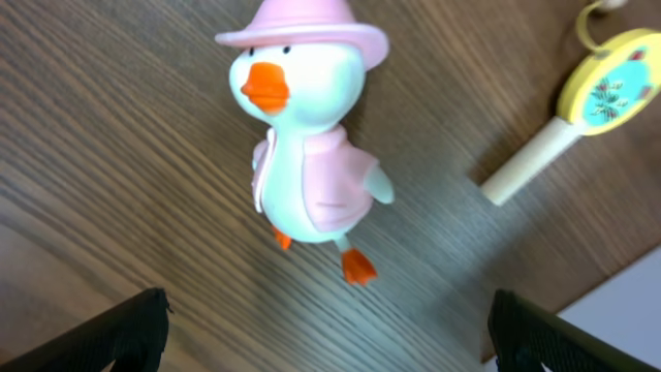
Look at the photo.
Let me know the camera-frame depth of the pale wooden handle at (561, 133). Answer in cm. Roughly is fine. Approximately 16 cm.
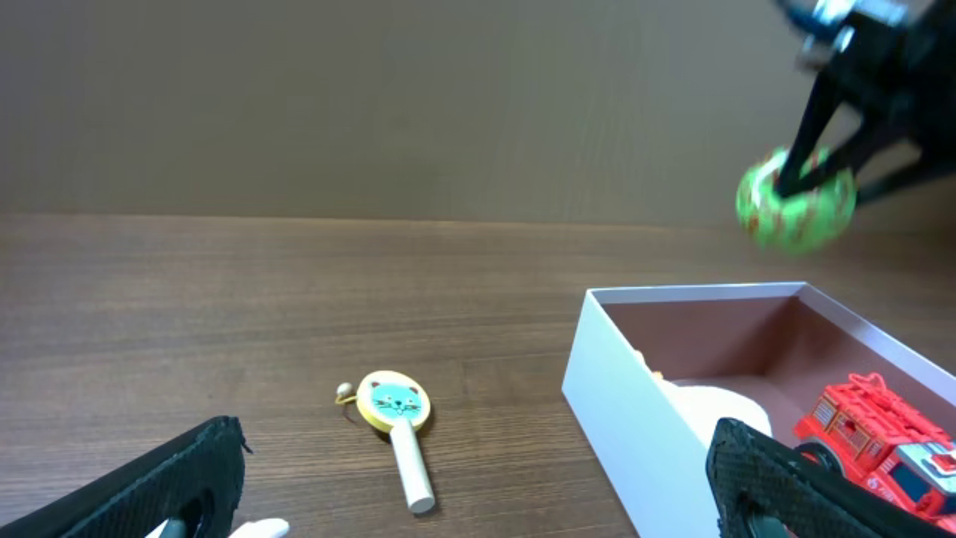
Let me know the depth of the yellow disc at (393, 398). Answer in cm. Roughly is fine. Approximately 32 cm.
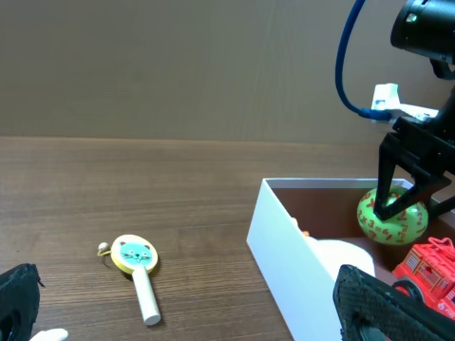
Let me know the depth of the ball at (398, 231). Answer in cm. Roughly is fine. Approximately 32 cm.
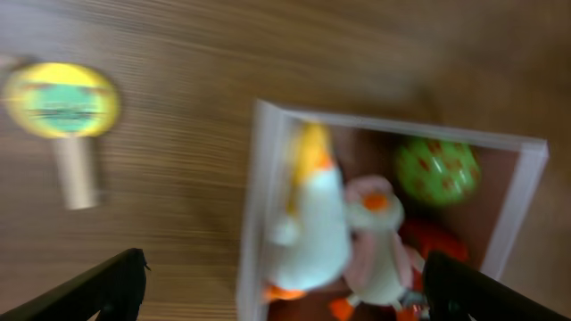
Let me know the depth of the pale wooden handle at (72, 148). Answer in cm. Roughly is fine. Approximately 20 cm.
